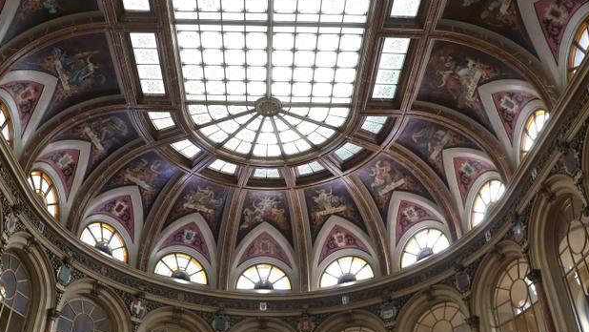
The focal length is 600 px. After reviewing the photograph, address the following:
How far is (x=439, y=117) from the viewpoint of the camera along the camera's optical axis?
22.4 metres

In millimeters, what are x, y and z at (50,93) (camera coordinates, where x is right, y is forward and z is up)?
(-8293, 20150, 2473)

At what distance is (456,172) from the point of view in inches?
936

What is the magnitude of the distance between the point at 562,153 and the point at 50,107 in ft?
53.0

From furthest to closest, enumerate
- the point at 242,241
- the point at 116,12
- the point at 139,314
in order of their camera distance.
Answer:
the point at 242,241, the point at 139,314, the point at 116,12

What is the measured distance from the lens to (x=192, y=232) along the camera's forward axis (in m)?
26.8

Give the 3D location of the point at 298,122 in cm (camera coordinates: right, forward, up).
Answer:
(17, 2458, 176)

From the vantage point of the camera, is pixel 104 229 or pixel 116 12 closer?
pixel 116 12

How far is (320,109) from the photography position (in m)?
23.9

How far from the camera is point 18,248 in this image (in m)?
18.9

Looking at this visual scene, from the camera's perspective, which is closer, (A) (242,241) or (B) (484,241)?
(B) (484,241)

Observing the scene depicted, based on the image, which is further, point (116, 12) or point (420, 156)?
point (420, 156)

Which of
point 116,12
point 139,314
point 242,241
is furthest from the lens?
point 242,241

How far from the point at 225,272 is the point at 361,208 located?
6640 mm

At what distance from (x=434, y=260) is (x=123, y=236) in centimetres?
1264

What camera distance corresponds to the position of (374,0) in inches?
753

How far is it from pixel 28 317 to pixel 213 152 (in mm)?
9651

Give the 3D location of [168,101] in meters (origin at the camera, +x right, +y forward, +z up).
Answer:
(-4.75, 22.52, 2.42)

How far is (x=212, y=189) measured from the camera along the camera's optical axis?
26.7 metres

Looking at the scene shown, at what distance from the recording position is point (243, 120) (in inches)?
962

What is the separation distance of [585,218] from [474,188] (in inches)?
260

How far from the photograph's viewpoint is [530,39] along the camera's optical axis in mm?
18231

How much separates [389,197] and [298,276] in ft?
17.5
